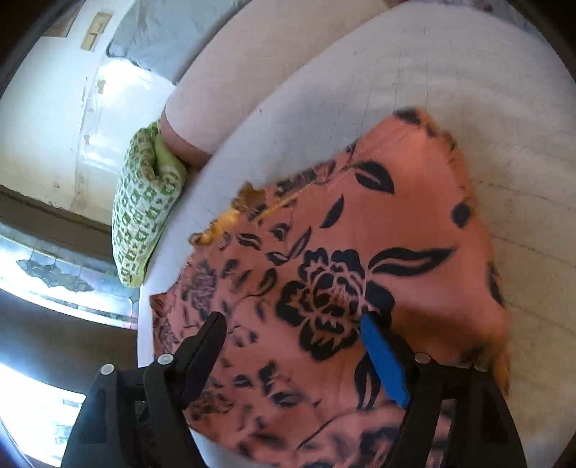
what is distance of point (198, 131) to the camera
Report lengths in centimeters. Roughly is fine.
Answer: 52 cm
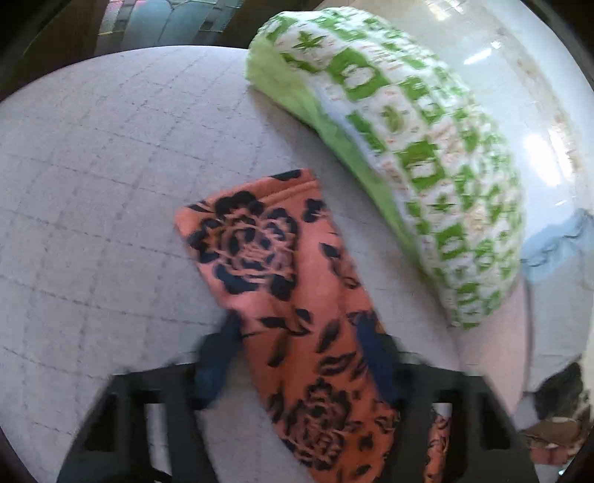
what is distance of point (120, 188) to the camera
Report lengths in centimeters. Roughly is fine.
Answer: 10 cm
